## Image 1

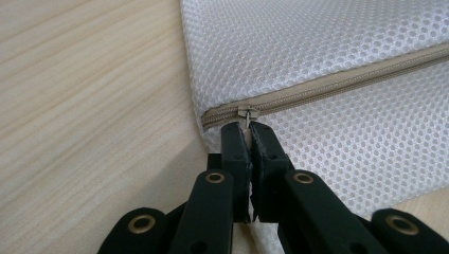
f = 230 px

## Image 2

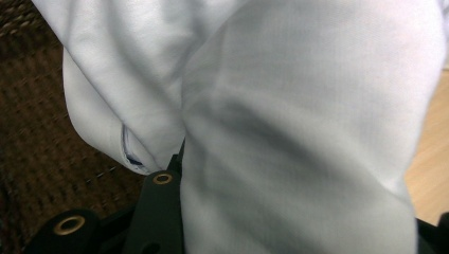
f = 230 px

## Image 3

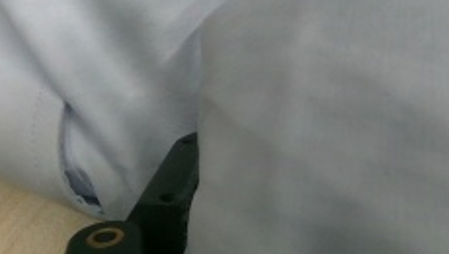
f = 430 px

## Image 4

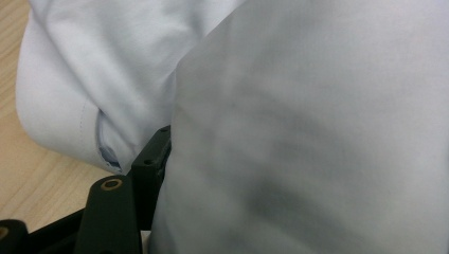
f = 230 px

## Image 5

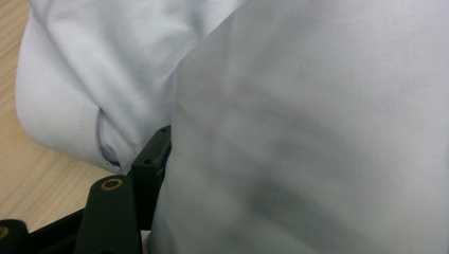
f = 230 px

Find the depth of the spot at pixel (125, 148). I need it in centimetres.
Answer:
10.4
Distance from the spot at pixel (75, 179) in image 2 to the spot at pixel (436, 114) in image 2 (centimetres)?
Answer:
44.0
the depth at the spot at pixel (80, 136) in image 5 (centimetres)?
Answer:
10.1
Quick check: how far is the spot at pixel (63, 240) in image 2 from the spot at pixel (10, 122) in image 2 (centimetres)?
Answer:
25.0
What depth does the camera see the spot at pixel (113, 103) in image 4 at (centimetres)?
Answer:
10.0
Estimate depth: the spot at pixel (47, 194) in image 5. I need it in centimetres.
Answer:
10.9
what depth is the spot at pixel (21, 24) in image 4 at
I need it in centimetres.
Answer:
13.5
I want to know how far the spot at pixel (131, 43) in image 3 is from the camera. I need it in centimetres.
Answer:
11.0
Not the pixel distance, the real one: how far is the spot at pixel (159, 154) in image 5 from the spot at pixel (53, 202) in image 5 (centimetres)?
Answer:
6.7
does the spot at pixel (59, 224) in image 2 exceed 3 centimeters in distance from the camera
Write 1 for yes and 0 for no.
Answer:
1
